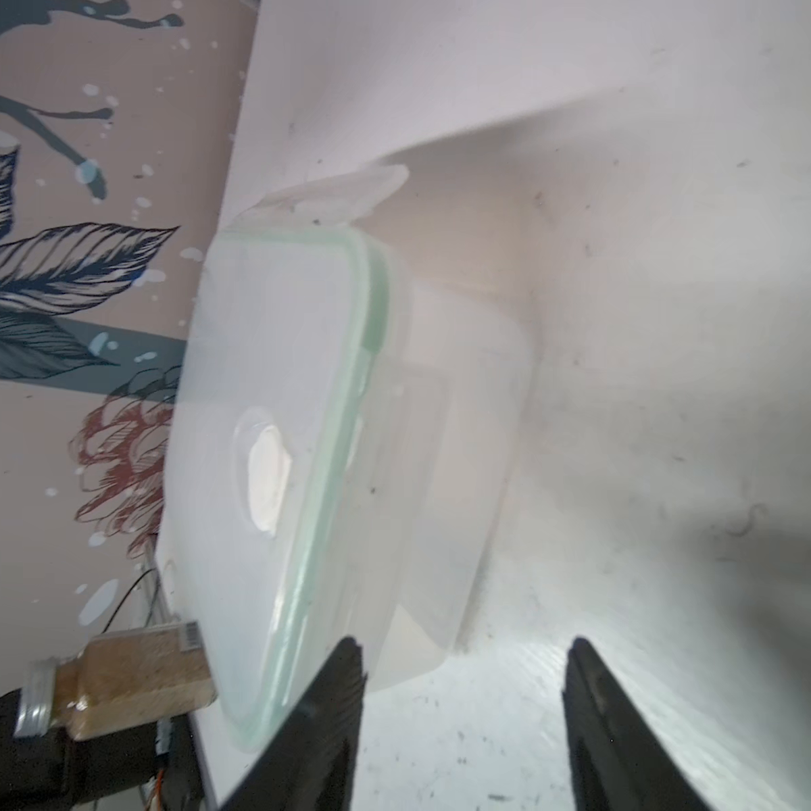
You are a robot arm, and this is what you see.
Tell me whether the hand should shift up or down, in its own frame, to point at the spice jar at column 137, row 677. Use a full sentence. To aim directly at the spice jar at column 137, row 677, the end effector must shift, in its own frame, down.
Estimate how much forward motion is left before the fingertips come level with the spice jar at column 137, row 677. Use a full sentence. Along where the gripper points, the separation between its tips and the spice jar at column 137, row 677 is 14.3 cm.
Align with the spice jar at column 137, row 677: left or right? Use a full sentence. Relative to my fingers, the spice jar at column 137, row 677 is on my left.
